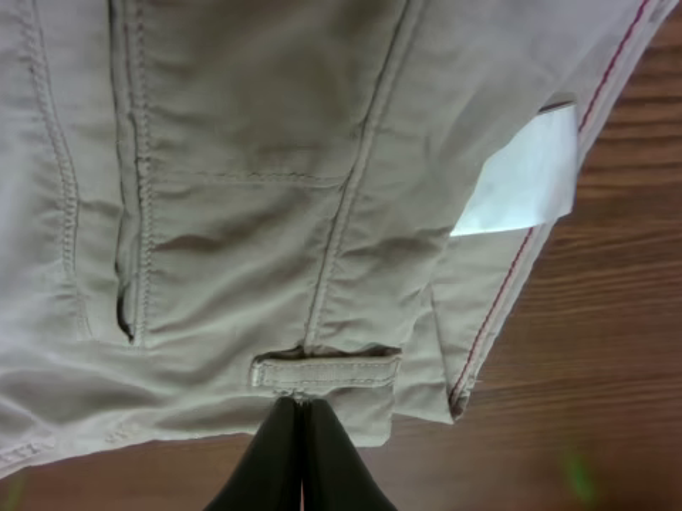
The range from the camera to the beige cloth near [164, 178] is 135 mm.
The sideways correction needed to align the end effector with the beige cloth is 40 mm left.
